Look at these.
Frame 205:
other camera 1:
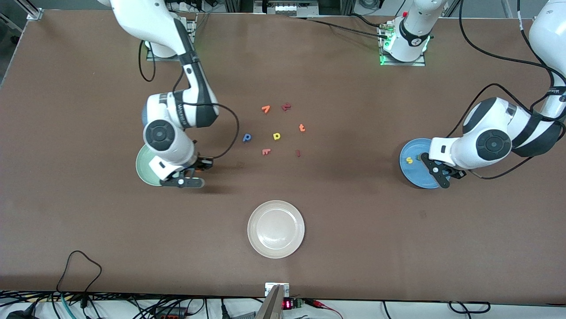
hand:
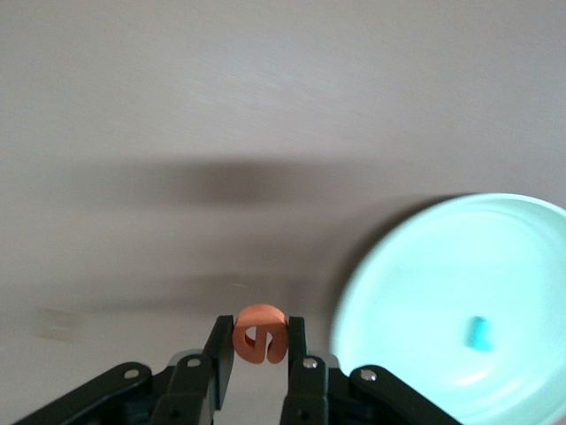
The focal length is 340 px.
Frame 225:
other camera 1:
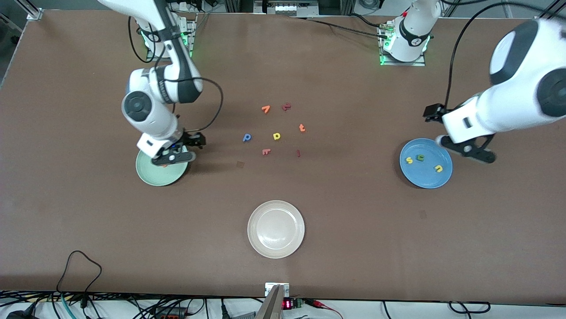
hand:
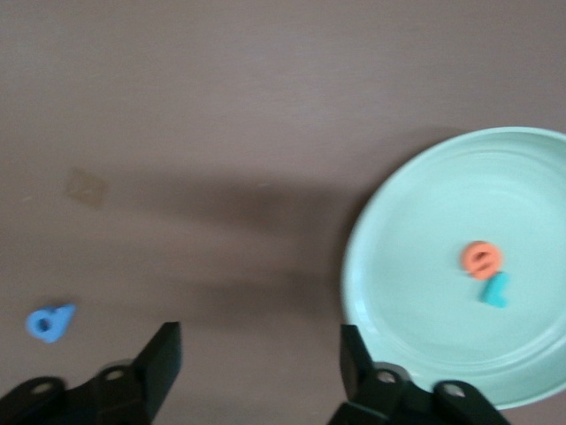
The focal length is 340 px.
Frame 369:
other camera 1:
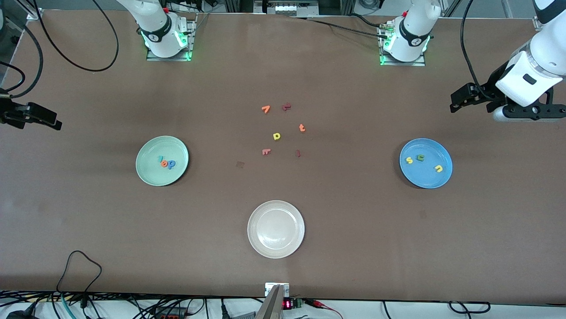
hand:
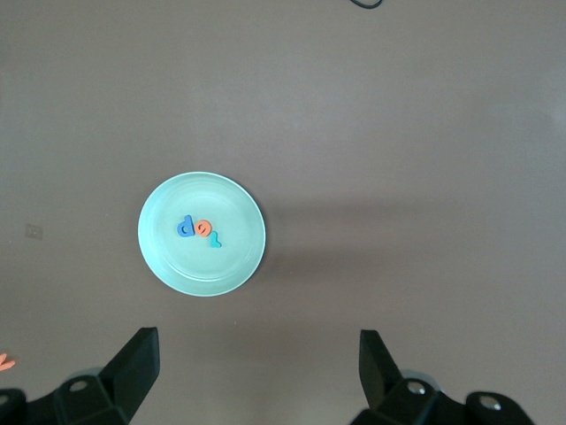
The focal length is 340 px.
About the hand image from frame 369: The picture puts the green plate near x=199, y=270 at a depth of 557 millimetres.
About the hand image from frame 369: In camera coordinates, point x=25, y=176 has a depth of 549 millimetres.
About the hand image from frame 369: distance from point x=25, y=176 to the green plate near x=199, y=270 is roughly 320 millimetres
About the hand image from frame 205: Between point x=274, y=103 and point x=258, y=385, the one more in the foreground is point x=274, y=103.
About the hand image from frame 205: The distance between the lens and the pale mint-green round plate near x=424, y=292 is 243 millimetres.
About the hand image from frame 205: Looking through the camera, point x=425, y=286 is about 242 millimetres away.
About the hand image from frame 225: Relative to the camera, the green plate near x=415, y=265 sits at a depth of 243 millimetres.
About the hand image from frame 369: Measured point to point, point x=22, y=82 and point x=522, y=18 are 746 millimetres apart.
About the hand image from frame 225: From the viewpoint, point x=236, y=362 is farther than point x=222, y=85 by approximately 42 millimetres.
